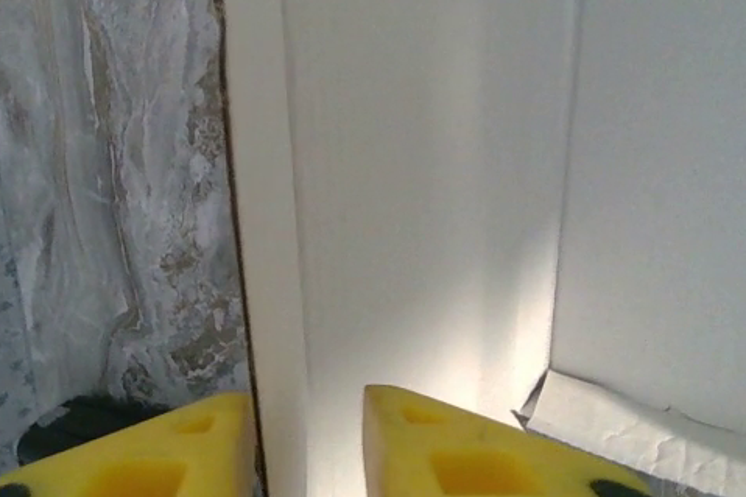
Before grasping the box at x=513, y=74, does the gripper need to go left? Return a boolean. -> False
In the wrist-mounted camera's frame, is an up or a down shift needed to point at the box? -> up
